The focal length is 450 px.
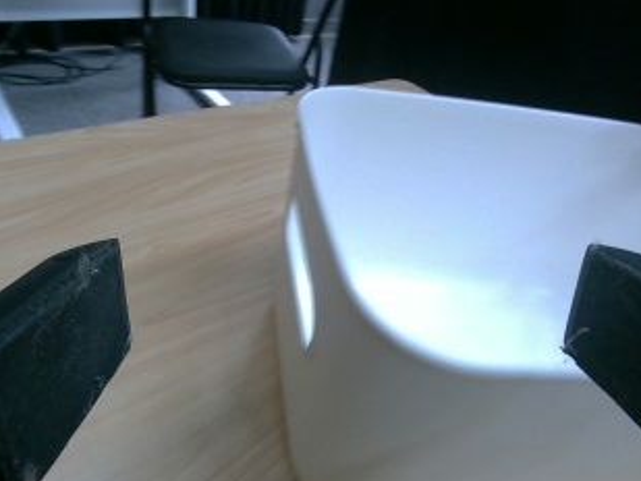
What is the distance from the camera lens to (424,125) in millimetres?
277

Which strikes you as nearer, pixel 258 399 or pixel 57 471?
pixel 57 471

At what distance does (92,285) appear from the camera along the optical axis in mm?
78

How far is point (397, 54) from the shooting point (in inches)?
43.46

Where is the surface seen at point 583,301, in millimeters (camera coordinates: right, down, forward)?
(50, 12, 88)

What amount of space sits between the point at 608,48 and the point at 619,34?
0.077ft

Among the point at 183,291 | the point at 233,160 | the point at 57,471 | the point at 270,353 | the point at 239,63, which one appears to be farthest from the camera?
the point at 239,63

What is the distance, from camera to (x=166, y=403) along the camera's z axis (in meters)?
0.24

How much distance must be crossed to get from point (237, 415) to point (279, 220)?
17.9 cm

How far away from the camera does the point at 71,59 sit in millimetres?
1832

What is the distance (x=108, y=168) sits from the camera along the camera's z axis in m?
0.39

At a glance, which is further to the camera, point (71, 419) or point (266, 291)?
point (266, 291)

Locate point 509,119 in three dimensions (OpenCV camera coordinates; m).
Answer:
(0.115, -0.074, 0.278)

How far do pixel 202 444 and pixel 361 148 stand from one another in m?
0.19

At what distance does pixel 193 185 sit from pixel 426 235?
0.677ft

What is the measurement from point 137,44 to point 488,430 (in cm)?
230.3

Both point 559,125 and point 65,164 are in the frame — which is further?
point 65,164

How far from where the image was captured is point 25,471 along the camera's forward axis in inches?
2.35

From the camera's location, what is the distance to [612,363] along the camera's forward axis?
81 millimetres

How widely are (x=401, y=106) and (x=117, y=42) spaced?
2.12 m

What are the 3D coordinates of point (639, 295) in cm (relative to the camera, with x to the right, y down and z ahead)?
(5.3, 0.9, 7.6)

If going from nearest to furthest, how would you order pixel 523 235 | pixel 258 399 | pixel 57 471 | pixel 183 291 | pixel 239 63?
pixel 57 471
pixel 258 399
pixel 183 291
pixel 523 235
pixel 239 63

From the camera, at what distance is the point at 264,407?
254 millimetres
